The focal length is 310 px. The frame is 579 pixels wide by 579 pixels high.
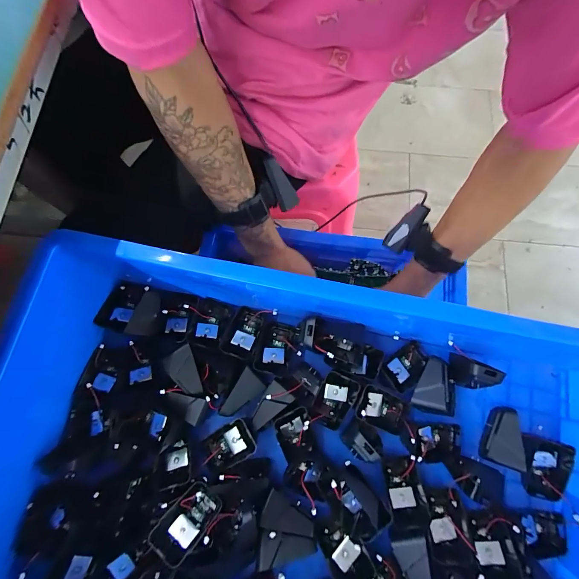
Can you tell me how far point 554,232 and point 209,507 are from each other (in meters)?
1.22

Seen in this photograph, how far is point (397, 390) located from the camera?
376mm

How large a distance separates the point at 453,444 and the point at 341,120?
434 millimetres

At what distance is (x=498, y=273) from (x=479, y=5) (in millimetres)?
934

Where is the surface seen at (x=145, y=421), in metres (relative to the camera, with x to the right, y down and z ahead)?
(-0.173, 0.159, 0.374)

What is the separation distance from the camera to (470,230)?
34.9cm

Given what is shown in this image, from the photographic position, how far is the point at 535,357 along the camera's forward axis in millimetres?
424

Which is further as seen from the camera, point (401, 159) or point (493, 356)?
point (401, 159)

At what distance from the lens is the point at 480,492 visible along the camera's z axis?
14.82 inches

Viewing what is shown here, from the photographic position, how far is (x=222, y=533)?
1.132ft

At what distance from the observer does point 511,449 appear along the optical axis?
1.175ft

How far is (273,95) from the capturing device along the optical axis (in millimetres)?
340

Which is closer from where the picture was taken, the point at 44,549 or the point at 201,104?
the point at 201,104

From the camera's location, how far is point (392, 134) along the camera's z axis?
107.8 centimetres

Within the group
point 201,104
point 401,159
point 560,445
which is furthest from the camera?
point 401,159

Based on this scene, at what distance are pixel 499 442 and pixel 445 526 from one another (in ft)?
0.38

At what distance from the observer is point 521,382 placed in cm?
42.0

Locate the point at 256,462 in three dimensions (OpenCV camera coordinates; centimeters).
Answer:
(-4.1, 21.2, 38.3)

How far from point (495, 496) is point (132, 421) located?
424mm

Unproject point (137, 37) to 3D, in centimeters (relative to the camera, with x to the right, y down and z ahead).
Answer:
(-11.3, -18.7, 23.2)

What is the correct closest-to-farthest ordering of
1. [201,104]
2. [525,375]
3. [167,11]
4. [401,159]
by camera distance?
[167,11] → [201,104] → [525,375] → [401,159]

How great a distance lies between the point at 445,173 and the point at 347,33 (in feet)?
3.00

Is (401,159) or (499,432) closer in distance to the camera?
(499,432)
